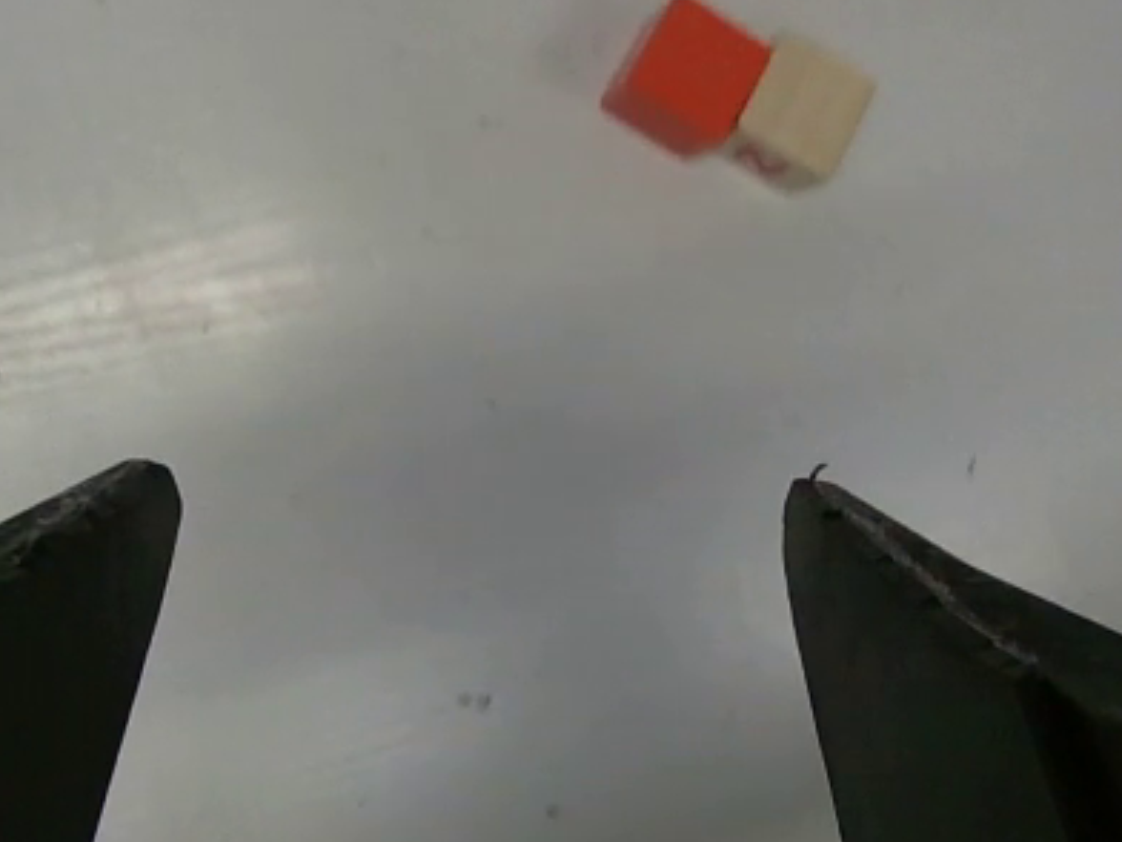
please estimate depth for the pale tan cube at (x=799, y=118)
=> Around 11.6in.
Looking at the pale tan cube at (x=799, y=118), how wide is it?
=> About 1.1in across.
